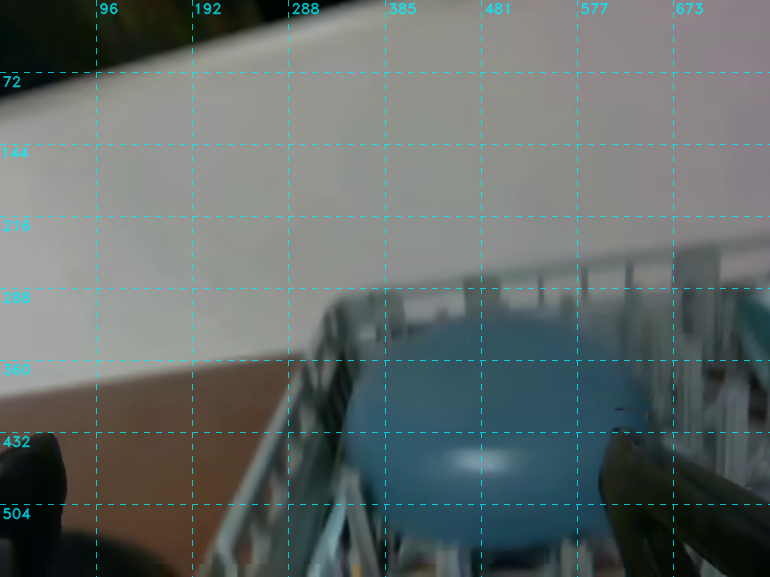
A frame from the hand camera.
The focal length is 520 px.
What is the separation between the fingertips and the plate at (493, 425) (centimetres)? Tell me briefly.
The gap from the gripper tips to the plate at (493, 425) is around 20.5 cm.

